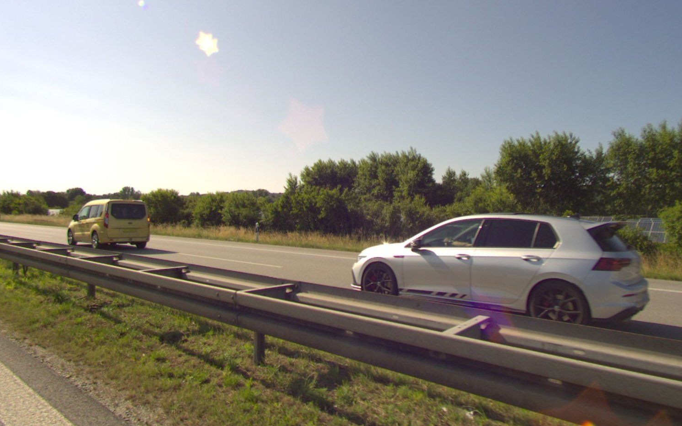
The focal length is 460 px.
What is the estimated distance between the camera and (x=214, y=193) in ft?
148

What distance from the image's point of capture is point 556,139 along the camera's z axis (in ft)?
230

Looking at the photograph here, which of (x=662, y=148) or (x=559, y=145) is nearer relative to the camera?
(x=662, y=148)

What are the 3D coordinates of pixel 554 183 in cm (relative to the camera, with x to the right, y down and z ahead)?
(3383, -457, 7315)

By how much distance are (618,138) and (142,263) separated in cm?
7134

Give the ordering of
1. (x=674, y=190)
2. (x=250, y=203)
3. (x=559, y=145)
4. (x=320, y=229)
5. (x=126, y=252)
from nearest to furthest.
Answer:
(x=126, y=252), (x=320, y=229), (x=250, y=203), (x=674, y=190), (x=559, y=145)

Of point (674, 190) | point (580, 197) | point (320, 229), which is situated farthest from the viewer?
point (580, 197)

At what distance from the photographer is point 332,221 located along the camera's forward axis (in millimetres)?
32858

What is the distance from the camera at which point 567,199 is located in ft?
233

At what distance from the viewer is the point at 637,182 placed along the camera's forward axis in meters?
63.5

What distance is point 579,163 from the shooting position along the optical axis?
75479 mm

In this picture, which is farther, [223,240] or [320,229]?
[320,229]

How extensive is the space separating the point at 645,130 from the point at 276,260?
215ft

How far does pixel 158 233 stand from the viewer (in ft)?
46.8

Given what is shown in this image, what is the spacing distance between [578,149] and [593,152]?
276cm

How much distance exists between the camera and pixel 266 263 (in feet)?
44.2

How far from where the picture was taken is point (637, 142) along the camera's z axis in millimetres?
62565

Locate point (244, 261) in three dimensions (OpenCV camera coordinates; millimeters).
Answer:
(-2923, 1429, 13882)

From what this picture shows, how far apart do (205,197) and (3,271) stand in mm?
34967

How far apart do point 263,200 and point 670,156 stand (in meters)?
53.1

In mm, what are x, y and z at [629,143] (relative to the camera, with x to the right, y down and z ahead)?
(39976, -9433, 63661)

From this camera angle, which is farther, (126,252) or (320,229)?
(320,229)

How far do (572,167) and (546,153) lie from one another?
5351 mm
